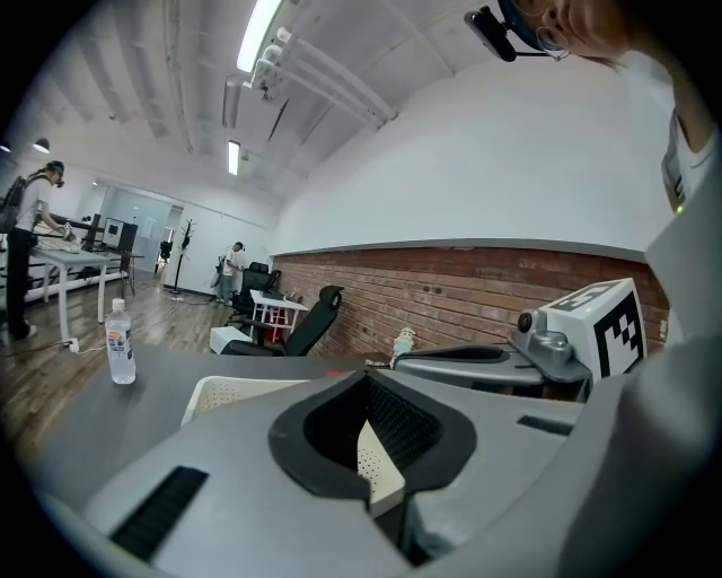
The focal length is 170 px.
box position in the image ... x=227, y=390
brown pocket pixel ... Not in view
